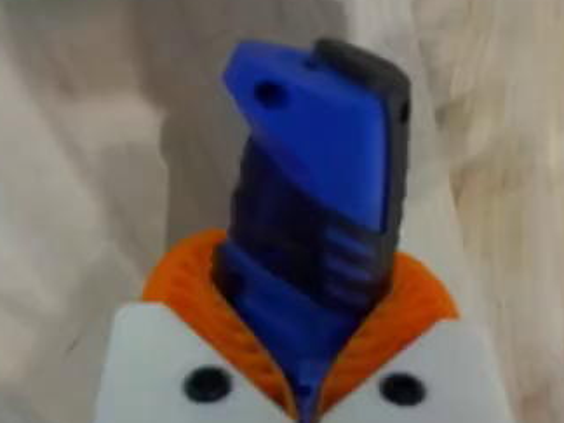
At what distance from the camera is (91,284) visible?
10.55 inches

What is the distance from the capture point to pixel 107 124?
0.233 metres

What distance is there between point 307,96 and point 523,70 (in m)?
0.151

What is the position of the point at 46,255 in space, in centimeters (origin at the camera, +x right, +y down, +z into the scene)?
(-9.4, 1.7, 25.6)

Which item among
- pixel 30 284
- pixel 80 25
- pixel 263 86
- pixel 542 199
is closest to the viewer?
pixel 263 86

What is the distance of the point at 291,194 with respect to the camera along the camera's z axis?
0.519 feet

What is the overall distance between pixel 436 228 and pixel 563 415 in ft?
0.669

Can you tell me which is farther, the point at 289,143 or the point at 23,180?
the point at 23,180

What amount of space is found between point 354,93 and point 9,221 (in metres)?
0.157

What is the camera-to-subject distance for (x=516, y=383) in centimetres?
38.1

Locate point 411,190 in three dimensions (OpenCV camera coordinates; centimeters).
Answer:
(5.7, -0.9, 28.1)

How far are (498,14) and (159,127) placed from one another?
0.136m

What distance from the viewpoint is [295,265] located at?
0.165 m

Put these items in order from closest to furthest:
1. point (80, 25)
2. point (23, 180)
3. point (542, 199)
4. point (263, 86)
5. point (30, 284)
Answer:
point (263, 86) < point (80, 25) < point (23, 180) < point (30, 284) < point (542, 199)

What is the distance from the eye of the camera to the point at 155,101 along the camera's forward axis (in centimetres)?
23.2

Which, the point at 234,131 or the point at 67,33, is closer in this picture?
the point at 67,33

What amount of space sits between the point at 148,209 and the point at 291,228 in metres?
0.108

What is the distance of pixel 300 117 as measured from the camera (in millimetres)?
149

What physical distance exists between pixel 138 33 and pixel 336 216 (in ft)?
0.343

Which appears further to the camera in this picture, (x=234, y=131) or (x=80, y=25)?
(x=234, y=131)

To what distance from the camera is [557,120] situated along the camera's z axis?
0.915 feet

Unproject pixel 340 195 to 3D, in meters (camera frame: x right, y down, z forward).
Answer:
(0.015, -0.004, 0.160)

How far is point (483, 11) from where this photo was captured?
0.797 ft
